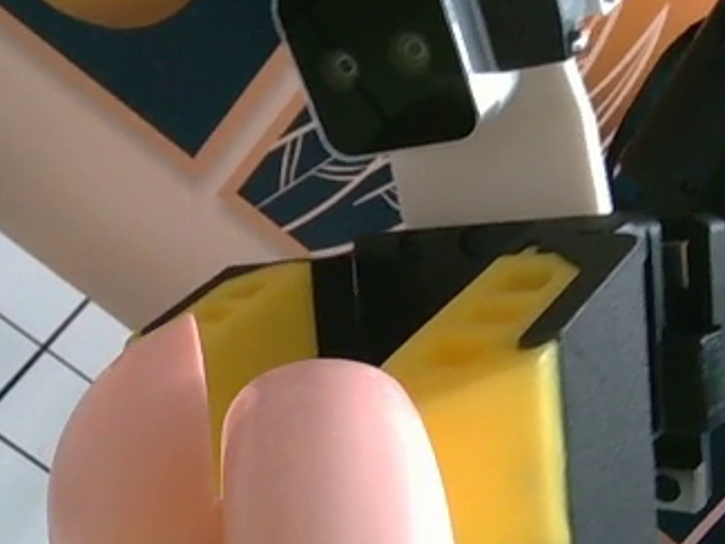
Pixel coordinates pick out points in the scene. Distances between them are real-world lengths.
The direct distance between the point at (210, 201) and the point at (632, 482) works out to 577 mm.
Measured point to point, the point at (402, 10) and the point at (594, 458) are 91 mm apart.
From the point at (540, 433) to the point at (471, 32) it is 84 mm.
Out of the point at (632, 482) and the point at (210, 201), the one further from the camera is the point at (210, 201).
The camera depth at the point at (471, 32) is 172 mm.
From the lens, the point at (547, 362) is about 123 mm away.
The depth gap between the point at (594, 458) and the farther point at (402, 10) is 39 mm.
